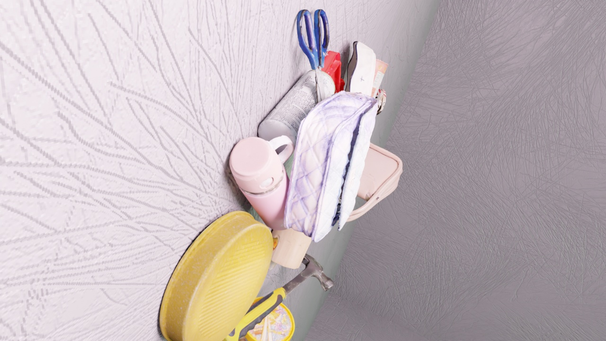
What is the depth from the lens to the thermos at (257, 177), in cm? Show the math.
Edge pixels: (282, 135), (273, 230)
True size parallel to the image plane ≈ 13.3 cm
Apparent size = √((282 − 273)² + (230 − 135)²) = 95 px
Focal length ≈ 430 px
Distance = focal length × true size / apparent size = 430 × 13.3 / 95 = 60.2 cm
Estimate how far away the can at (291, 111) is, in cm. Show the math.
Edge pixels: (322, 71), (268, 140)
True size parallel to the image plane ≈ 12.7 cm
Apparent size = √((322 − 268)² + (140 − 71)²) = 88 px
Distance = focal length × true size / apparent size = 430 × 12.7 / 88 = 62.1 cm
